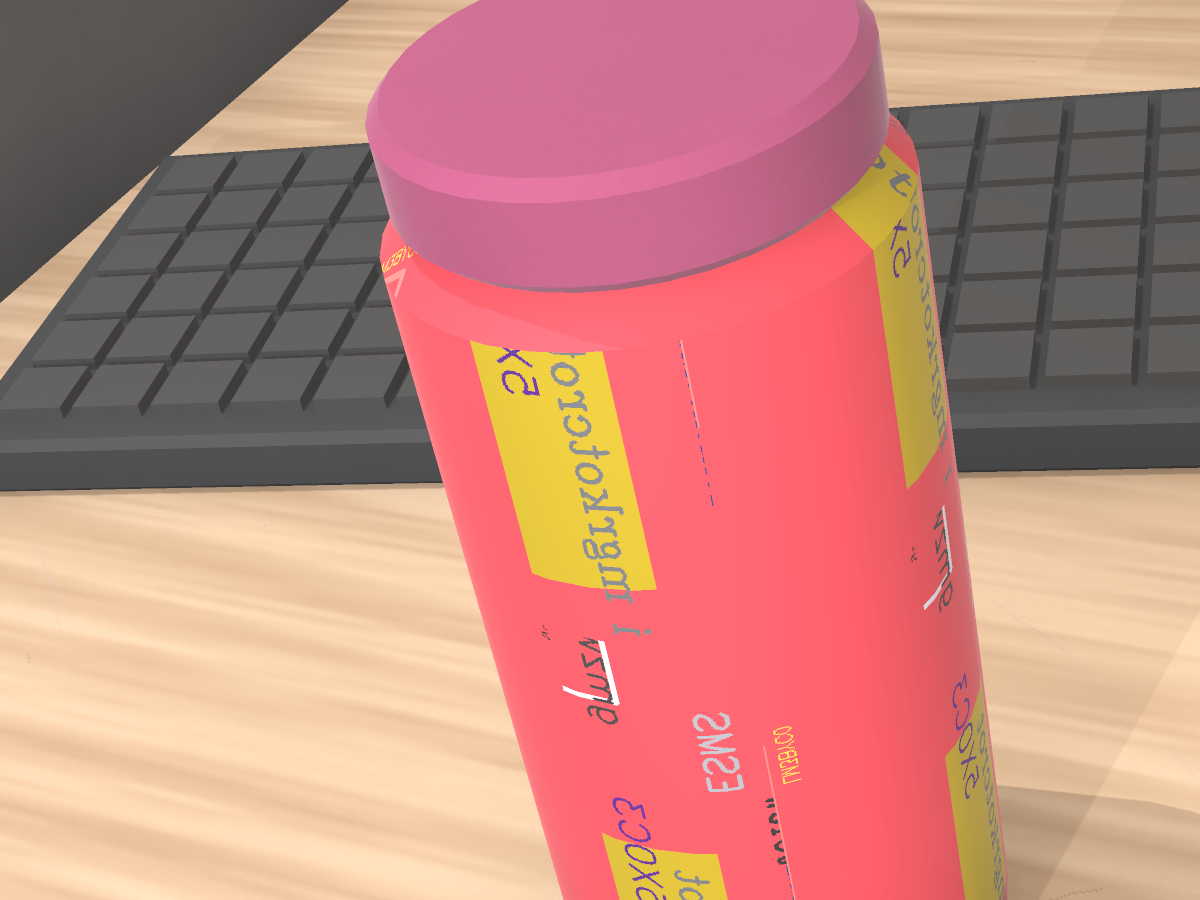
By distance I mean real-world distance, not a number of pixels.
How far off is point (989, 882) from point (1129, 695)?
6.5cm

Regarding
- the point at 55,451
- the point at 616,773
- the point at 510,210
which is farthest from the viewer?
the point at 55,451

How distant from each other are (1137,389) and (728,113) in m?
0.198

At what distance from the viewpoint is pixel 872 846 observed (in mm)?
303

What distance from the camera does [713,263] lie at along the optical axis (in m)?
0.251

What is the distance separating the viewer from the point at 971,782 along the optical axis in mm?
315

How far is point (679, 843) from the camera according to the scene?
0.300 m

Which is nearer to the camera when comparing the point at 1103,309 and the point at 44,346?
the point at 1103,309

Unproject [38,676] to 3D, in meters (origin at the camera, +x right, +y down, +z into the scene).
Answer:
(-0.110, 0.045, 0.443)

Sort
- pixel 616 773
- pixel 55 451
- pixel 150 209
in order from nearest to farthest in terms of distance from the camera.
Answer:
1. pixel 616 773
2. pixel 55 451
3. pixel 150 209

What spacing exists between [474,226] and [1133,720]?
175 mm

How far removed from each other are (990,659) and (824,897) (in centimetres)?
10.0

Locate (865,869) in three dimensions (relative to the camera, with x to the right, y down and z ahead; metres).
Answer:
(0.036, 0.057, 0.304)

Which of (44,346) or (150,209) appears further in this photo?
(150,209)

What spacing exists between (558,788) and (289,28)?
1.325 feet

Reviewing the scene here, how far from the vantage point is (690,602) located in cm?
27.4

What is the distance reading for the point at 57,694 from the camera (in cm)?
43.7

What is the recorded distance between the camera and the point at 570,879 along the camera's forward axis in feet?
1.066

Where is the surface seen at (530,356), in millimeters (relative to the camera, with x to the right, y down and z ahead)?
(-8, -11, 257)

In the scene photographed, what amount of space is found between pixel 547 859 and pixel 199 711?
85mm

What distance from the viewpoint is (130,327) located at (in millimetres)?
515

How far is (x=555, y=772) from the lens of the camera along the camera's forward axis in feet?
1.008

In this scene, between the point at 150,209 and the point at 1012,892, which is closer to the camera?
the point at 1012,892
